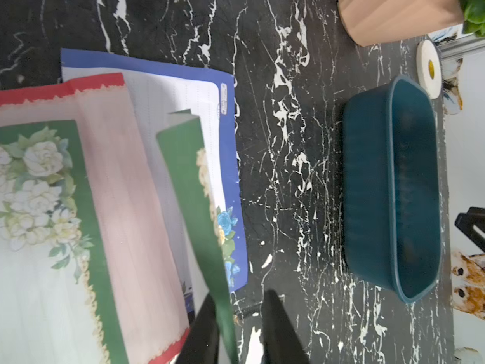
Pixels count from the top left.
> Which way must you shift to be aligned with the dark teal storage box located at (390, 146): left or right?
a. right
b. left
a. right
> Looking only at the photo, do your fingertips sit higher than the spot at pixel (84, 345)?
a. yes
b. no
a. yes
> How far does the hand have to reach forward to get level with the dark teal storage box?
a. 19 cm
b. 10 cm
a. 19 cm
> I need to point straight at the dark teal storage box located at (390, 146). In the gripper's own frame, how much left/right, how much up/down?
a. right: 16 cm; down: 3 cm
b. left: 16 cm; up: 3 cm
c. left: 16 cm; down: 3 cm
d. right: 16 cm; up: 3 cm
a. right: 16 cm; down: 3 cm
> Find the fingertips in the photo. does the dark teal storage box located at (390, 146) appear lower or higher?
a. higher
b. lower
a. higher
